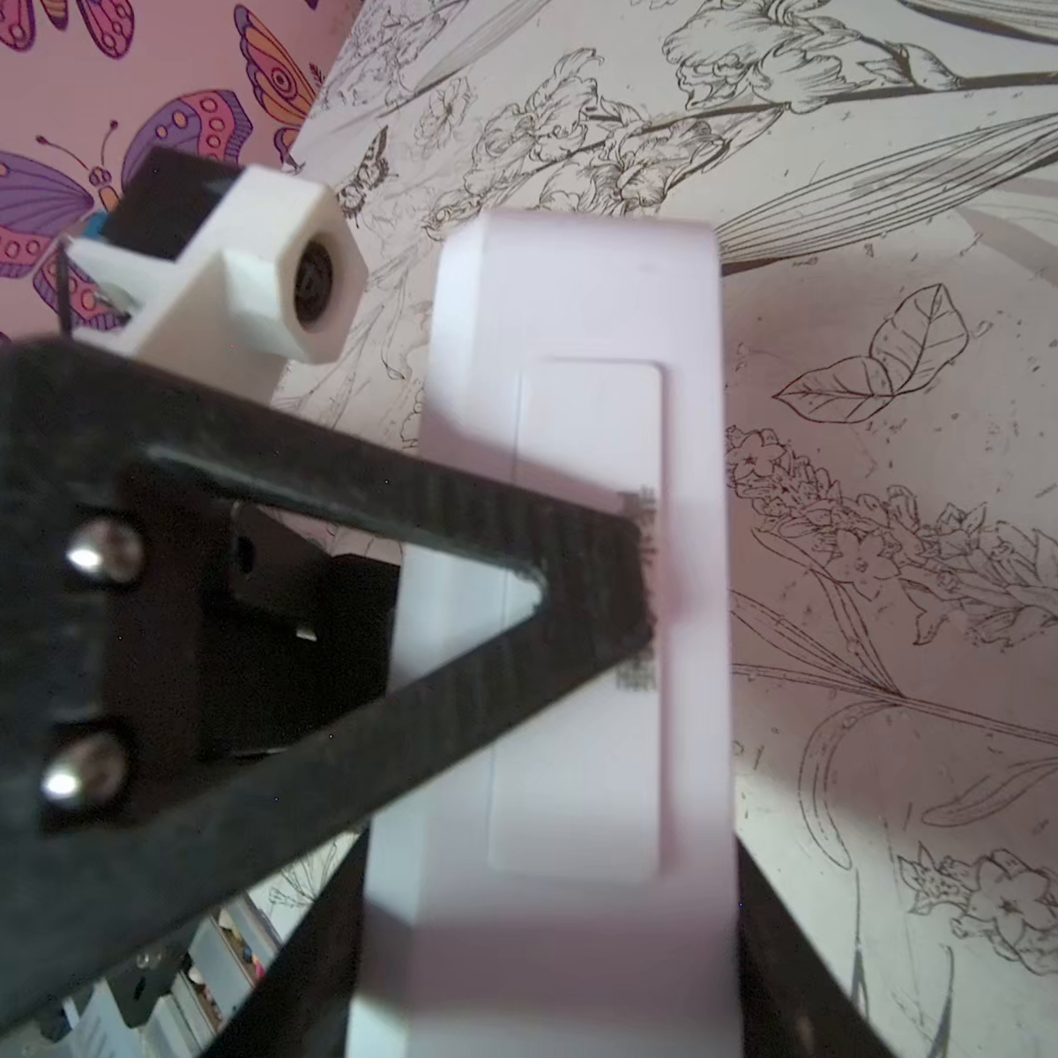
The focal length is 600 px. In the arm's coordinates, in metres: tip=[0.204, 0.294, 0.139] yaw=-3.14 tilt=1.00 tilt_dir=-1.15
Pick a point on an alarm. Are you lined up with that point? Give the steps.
Alarm: pixel (586, 778)
Spot straight below the gripper: (543, 858)
Gap right in the picture ≈ 0.018 m
Gap up in the picture ≈ 0.011 m
Picture right, in the arm's axes = (cos(yaw), sin(yaw)) = (cos(-3.14), sin(-3.14)) = (-1.000, -0.002)
Picture up, in the arm's axes = (-sin(yaw), cos(yaw)) = (0.002, -1.000)
Move = gap right · picture right + gap up · picture up = 0.018 · (-1.000, -0.002) + 0.011 · (0.002, -1.000) = (-0.018, -0.011) m
New position = tip + move = (0.204, 0.294) + (-0.018, -0.011) = (0.186, 0.283) m
Distance to move = √((-0.018)² + (-0.011)²) = 0.021 m
Lined up (within 0.02 m)? 0.021 ≥ 0.02, so no
